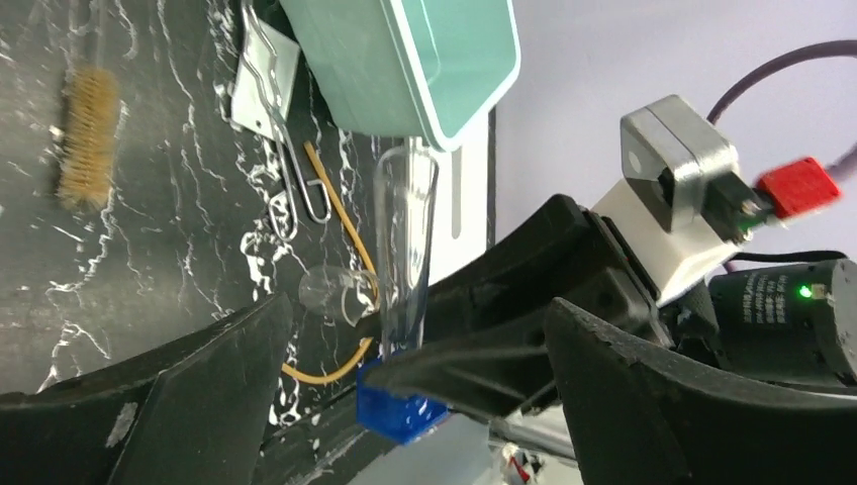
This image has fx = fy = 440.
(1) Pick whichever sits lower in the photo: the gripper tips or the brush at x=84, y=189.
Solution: The gripper tips.
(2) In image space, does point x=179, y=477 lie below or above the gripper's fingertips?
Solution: Below.
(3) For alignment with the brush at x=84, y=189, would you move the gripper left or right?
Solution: Left.
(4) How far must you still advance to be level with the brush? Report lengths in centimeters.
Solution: 12.4 centimeters.
